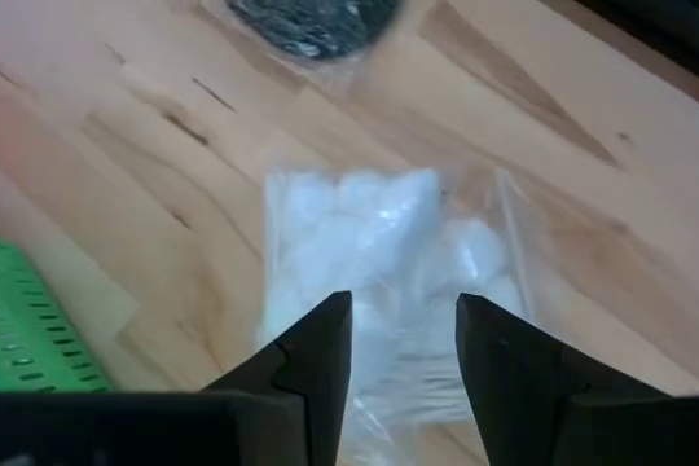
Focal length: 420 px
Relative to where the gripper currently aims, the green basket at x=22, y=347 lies 14.7 centimeters left and 4.4 centimeters down.
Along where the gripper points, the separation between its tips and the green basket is 4.3 centimeters.
